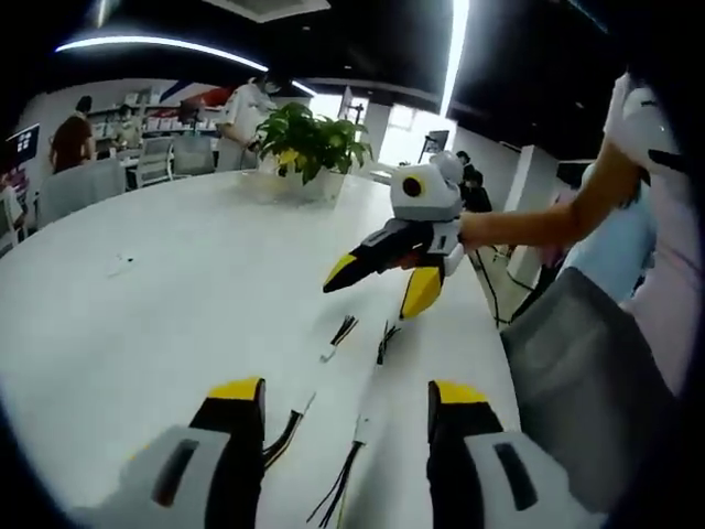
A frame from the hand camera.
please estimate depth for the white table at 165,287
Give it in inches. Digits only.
9.3
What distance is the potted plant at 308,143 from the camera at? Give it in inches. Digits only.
23.1
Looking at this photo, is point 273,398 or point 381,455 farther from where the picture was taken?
point 273,398
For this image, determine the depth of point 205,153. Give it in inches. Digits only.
75.9
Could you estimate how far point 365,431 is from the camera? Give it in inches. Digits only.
6.2
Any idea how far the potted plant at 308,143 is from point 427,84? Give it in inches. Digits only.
183.3
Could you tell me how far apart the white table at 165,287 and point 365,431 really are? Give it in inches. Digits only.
11.4
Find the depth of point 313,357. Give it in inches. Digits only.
8.5
